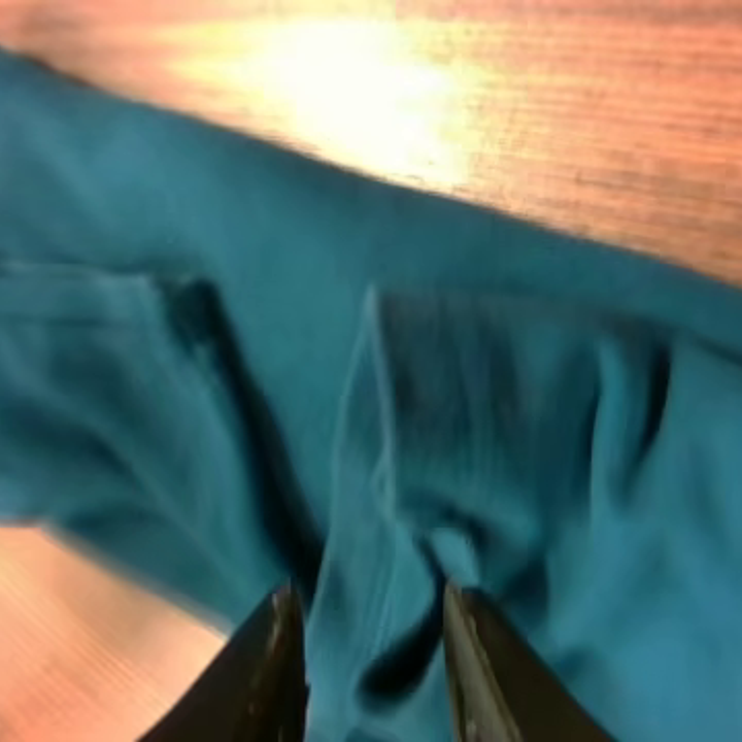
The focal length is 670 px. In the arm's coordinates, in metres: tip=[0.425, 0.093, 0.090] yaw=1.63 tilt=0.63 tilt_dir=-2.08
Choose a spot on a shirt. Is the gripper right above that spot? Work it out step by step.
Shirt: pixel (602, 475)
Spot straight below the gripper: (583, 469)
Gap right in the image ≈ 0.006 m
Gap up in the image ≈ 0.000 m
Image right, in the arm's axes = (cos(yaw), sin(yaw)) = (cos(1.63), sin(1.63)) = (-0.059, 0.998)
Image up, in the arm's axes = (-sin(yaw), cos(yaw)) = (-0.998, -0.059)
Move = gap right * image right + gap up * image up = 0.006 * (-0.059, 0.998) + 0.000 * (-0.998, -0.059) = (0.000, 0.006) m
Target = tip + move = (0.425, 0.093) + (0.000, 0.006) = (0.425, 0.099) m
Distance to move = sqrt(0.000^2 + 0.006^2) = 0.006 m
Lined up (within 0.02 m)? 0.006 < 0.02, so yes
